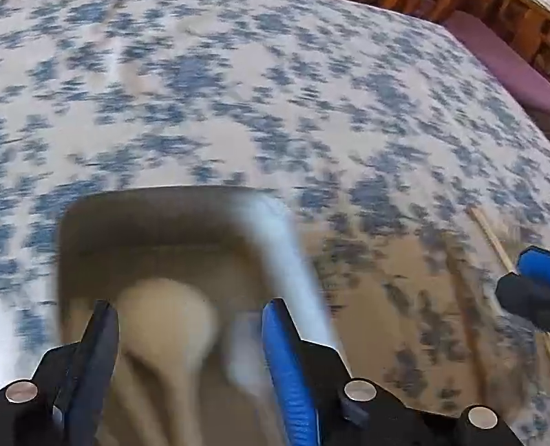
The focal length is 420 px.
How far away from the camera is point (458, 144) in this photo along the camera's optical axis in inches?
17.72

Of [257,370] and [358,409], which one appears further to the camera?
[257,370]

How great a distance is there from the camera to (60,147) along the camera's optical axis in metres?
0.280

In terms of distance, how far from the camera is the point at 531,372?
0.924 feet

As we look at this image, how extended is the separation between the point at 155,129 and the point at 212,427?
8.93 inches

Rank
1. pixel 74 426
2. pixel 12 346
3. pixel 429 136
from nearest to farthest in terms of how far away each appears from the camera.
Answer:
1. pixel 74 426
2. pixel 12 346
3. pixel 429 136

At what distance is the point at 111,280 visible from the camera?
22.6 centimetres

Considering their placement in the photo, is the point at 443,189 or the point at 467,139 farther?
the point at 467,139

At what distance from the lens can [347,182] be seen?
0.347 m

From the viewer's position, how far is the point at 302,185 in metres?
0.328

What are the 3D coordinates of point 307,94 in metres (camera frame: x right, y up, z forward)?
(0.036, 0.129, 0.416)

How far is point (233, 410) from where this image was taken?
8.07 inches

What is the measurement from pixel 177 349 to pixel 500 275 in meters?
0.284

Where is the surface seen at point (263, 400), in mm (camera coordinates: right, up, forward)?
(-3, -95, 213)

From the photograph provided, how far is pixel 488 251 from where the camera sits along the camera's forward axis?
350 millimetres

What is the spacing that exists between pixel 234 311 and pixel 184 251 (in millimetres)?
49

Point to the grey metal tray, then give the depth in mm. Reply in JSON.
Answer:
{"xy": [149, 220], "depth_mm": 223}

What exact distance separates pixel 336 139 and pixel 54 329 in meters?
0.284

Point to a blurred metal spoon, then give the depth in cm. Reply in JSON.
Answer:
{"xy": [248, 357], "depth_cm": 22.6}
